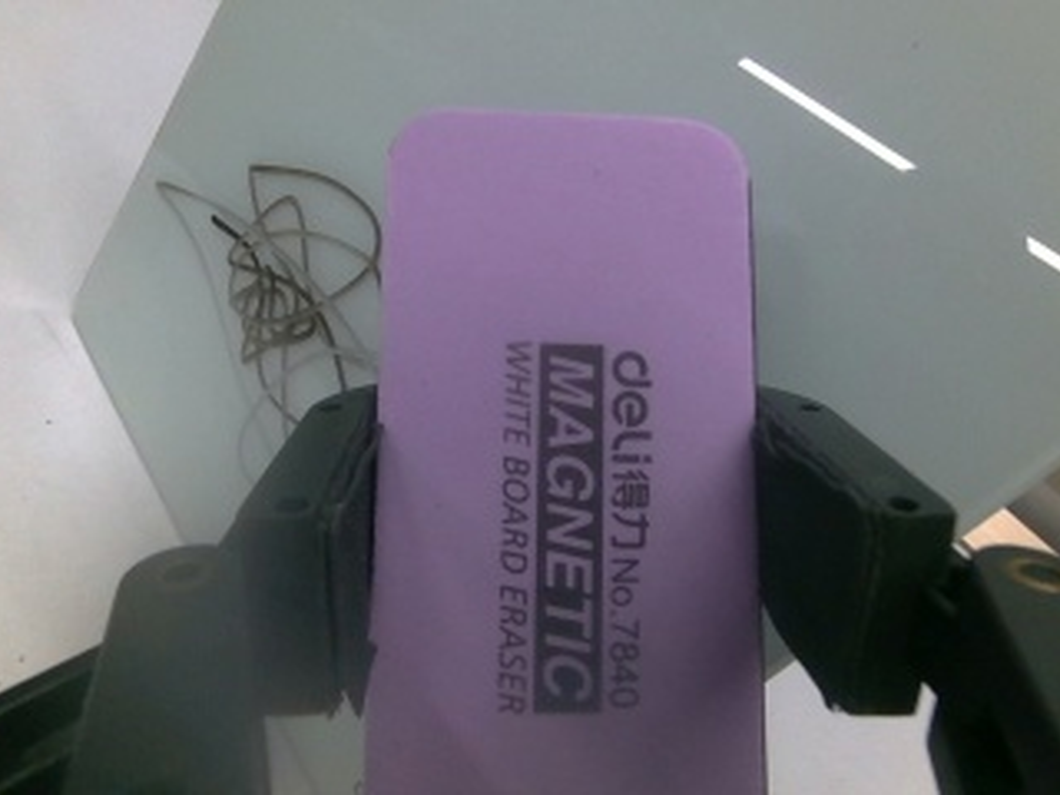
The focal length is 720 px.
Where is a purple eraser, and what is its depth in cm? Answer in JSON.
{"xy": [568, 624], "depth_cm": 7.7}
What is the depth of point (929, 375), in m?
0.10
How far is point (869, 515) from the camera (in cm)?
6.4
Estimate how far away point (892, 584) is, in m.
0.07
